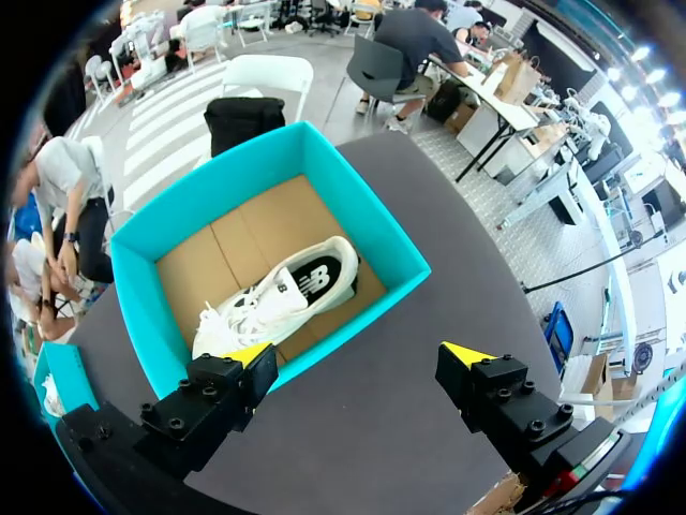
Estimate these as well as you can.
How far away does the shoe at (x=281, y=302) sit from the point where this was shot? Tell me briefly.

Around 9.8 in.

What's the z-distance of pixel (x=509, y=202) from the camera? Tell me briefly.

The camera is 67.6 in from pixel (x=509, y=202).

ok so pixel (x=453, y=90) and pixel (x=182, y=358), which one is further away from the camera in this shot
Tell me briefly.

Pixel (x=453, y=90).

